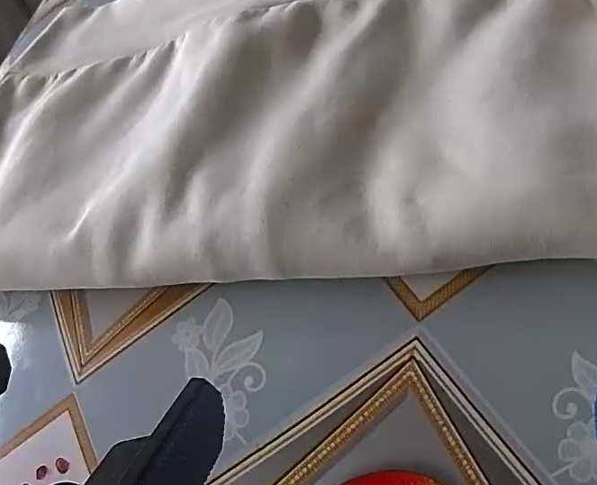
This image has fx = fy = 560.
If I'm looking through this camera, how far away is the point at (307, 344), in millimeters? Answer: 208
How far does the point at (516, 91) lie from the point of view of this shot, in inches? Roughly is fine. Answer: 8
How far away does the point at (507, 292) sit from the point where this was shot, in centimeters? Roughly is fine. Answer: 19
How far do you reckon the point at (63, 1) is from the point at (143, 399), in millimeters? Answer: 462
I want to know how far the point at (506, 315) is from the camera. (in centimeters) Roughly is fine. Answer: 19
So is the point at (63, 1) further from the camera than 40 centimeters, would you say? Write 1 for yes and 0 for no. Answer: 1
